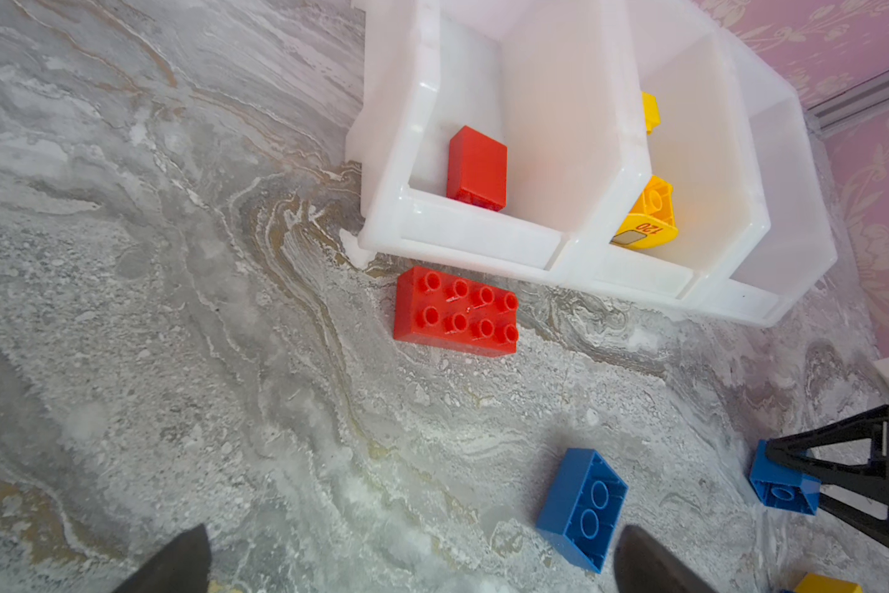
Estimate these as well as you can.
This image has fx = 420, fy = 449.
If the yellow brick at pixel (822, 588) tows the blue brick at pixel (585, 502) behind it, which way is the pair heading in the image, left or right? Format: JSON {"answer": "right"}
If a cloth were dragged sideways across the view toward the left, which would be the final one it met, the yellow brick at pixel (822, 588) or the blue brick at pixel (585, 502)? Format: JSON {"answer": "the blue brick"}
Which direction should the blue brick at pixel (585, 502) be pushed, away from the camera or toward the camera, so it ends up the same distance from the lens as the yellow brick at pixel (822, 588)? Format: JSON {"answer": "away from the camera"}
